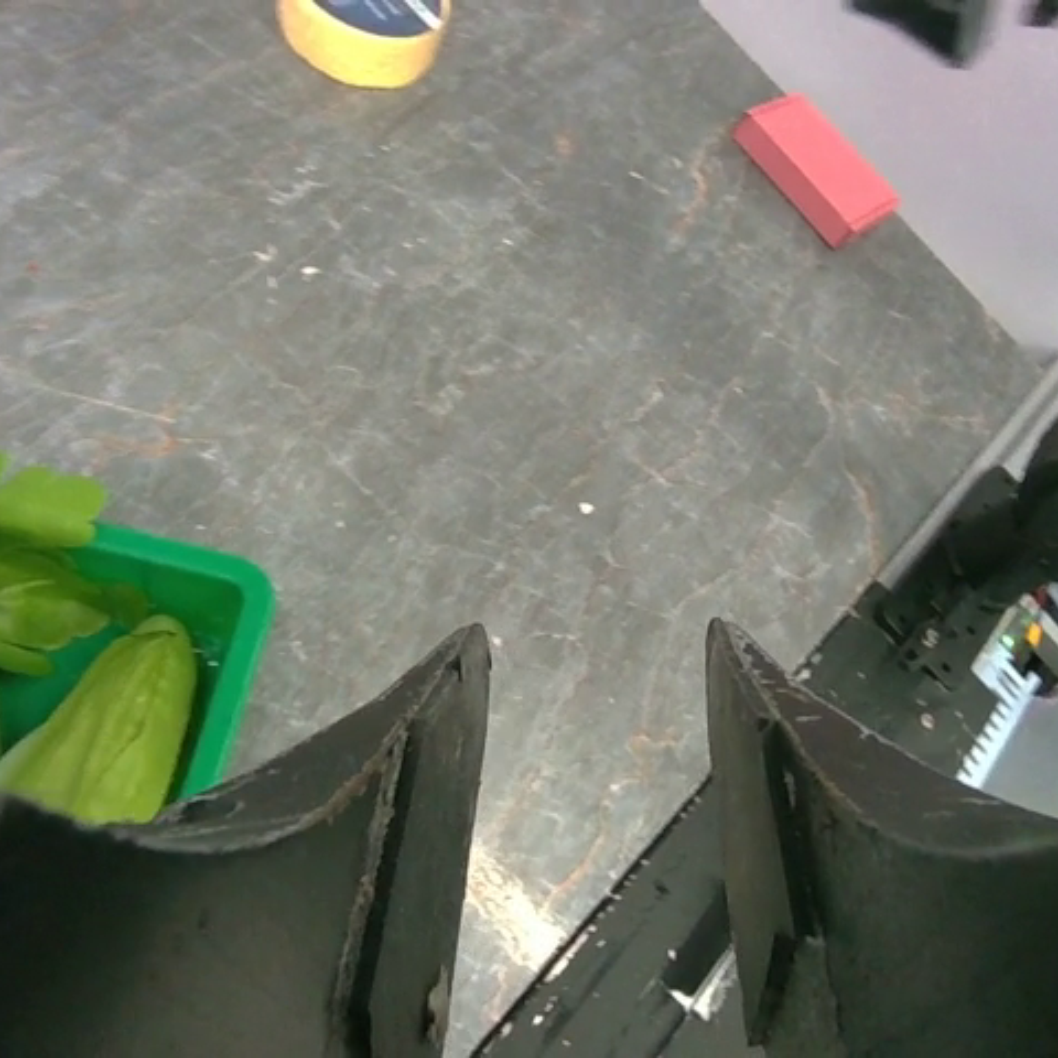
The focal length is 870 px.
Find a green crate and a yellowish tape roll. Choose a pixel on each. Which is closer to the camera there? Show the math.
Green crate: at (219, 594), depth ≈ 33.9 cm
Yellowish tape roll: at (360, 42), depth ≈ 52.7 cm
Comparison: 33.9 < 52.7
Answer: green crate
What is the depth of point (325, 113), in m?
0.534
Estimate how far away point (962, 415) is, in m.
0.672
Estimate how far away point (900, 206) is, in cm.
78.6
